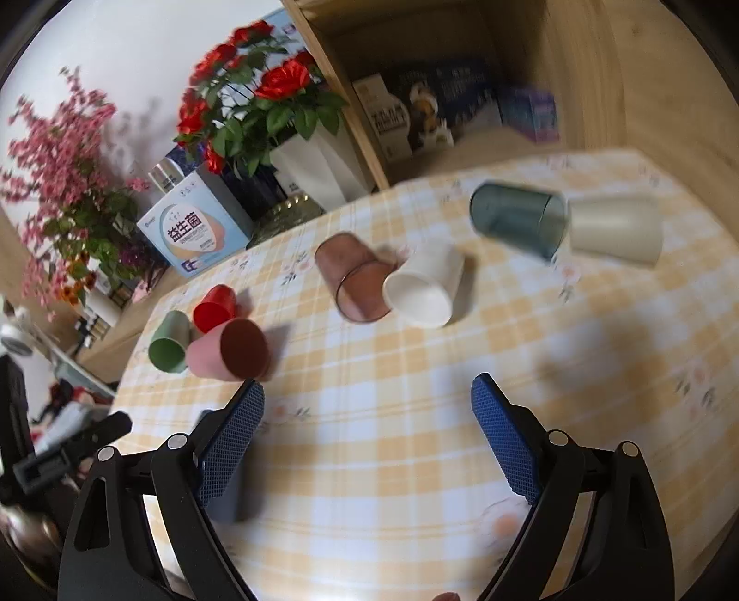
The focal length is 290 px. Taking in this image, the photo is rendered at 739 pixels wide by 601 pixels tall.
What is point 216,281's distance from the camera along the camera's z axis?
537 mm

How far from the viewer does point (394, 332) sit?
0.908 feet

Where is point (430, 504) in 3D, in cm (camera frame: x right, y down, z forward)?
(4.6, 14.0, 16.3)

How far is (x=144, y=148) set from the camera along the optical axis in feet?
2.141

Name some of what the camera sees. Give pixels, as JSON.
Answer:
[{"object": "blue cup", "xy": [229, 495]}]

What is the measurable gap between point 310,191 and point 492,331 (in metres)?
0.417

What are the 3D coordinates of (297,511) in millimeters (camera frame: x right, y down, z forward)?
(-56, 172, 191)

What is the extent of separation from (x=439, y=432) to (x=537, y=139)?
0.603 metres

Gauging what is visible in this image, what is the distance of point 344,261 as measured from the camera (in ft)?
0.884

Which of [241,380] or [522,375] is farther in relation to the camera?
[241,380]

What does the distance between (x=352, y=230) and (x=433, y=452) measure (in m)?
0.343

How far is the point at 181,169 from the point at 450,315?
2.493 feet

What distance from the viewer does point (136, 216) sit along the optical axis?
32.73 inches

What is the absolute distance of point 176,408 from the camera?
336 mm

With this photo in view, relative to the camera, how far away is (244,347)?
0.988 ft

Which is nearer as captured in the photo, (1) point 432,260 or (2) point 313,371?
(1) point 432,260

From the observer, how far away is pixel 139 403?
0.387m

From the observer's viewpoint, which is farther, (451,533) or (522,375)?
(522,375)
